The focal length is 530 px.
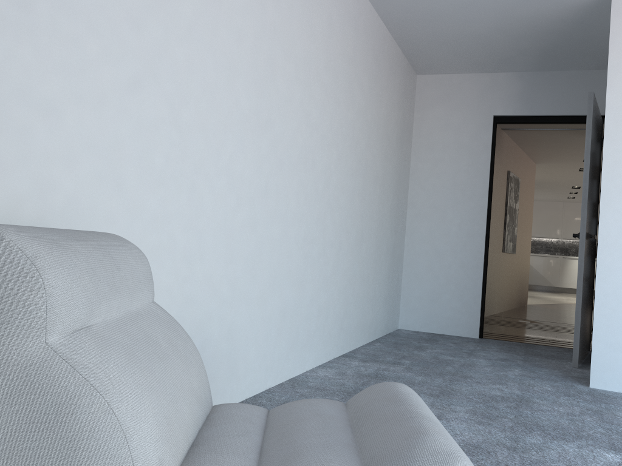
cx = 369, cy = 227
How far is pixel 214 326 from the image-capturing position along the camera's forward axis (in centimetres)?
220

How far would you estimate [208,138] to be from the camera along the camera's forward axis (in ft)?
6.83

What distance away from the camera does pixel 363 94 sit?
380 centimetres

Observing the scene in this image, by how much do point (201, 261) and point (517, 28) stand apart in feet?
10.2

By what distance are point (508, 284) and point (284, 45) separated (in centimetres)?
617

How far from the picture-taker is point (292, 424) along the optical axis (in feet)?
3.76

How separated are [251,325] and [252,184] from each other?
2.14ft

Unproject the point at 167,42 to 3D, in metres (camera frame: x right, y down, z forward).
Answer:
(-0.69, -0.64, 1.83)

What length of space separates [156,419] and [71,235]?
40cm

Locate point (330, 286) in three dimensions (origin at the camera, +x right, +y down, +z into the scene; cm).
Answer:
(-25, 37, 341)

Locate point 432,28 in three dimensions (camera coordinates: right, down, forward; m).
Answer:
(0.49, -1.56, 4.18)

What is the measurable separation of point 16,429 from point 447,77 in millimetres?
4913

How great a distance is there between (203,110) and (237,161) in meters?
0.30

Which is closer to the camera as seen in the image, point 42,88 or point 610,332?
point 42,88

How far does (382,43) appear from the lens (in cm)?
414

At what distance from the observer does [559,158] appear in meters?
8.81

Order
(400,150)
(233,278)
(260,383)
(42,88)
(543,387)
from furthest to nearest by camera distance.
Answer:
(400,150), (543,387), (260,383), (233,278), (42,88)

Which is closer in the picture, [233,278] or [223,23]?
[223,23]

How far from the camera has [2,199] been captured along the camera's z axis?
4.29 feet

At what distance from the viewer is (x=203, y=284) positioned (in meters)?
2.11

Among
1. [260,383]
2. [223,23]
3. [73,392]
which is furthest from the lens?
[260,383]

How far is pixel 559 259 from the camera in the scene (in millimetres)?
14462

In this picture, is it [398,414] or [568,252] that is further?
[568,252]
